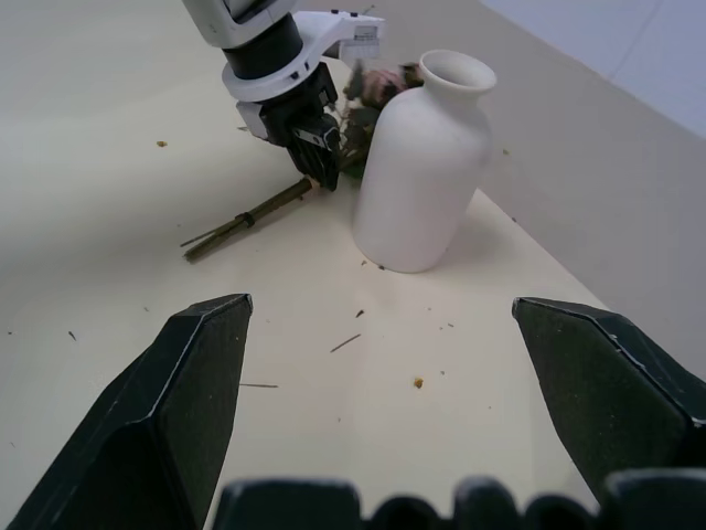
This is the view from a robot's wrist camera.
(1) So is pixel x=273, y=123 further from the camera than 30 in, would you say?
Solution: nope
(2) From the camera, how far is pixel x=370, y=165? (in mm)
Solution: Approximately 287 mm.
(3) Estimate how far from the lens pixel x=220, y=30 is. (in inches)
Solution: It's about 9.3 in away.
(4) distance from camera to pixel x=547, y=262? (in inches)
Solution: Its depth is about 14.7 in.
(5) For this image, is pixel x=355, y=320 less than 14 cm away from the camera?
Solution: nope
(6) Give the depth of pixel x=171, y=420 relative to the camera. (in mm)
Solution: Close to 61 mm.
